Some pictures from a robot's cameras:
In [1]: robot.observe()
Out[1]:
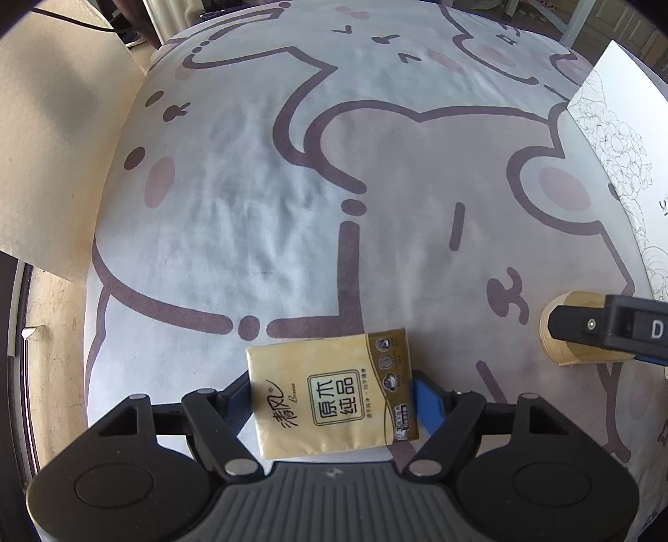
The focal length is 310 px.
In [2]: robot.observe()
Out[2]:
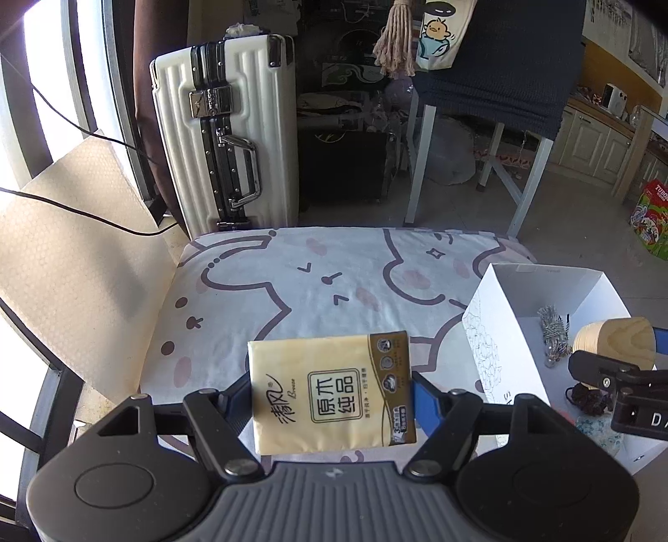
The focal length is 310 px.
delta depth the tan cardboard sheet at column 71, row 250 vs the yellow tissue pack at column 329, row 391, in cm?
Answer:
It's 16.0 cm deeper.
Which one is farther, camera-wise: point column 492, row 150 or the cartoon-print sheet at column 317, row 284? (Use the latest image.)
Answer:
Point column 492, row 150 lies farther out.
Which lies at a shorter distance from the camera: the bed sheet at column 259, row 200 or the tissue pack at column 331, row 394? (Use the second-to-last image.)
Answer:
It looks like the tissue pack is nearer.
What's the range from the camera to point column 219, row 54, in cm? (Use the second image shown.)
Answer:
It's 33.6 cm away.
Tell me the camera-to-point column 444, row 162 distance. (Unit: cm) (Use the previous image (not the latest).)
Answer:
Maybe 19.0 cm.
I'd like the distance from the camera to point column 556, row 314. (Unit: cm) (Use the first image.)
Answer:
Estimated at 13.6 cm.
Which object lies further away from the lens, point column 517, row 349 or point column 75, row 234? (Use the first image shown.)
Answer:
Point column 75, row 234 is more distant.
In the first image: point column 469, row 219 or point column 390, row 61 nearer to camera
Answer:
Looks like point column 469, row 219.
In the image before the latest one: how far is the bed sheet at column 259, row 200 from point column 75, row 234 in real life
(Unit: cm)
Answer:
They're about 17.4 cm apart.
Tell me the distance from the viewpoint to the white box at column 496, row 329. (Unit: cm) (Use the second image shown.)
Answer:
It's roughly 34.0 cm from the lens.
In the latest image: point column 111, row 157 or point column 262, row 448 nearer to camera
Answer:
Point column 262, row 448 is closer.
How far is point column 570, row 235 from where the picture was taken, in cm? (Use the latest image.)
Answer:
Looks like 93.9 cm.
